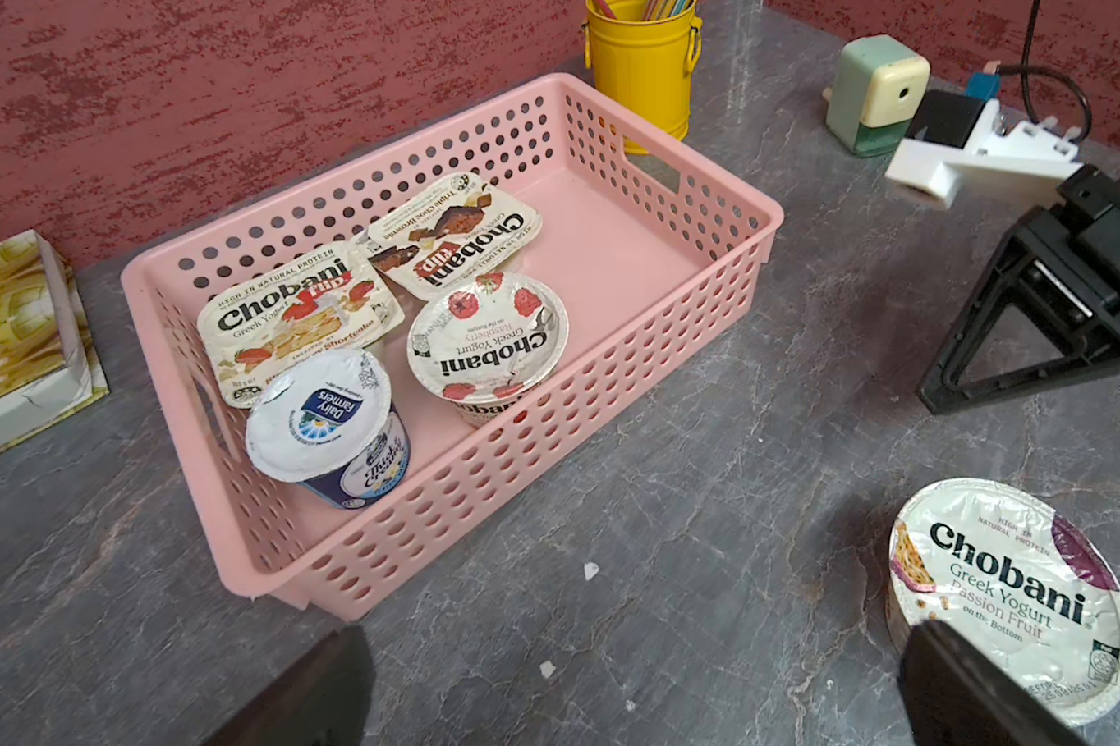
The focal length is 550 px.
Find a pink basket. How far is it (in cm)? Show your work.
Location: (504, 487)
Edge pixels: (181, 466), (777, 203)
Size in pixels = sqrt((777 - 181)^2 + (466 - 203)^2) = 651 px
Actual size ≈ 34.7 cm
Depth = focal length * actual size / size in pixels = 550 * 34.7 / 651 = 29.3 cm
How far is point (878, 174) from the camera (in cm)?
51.1
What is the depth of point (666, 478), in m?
0.334
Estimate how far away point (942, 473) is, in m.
0.330
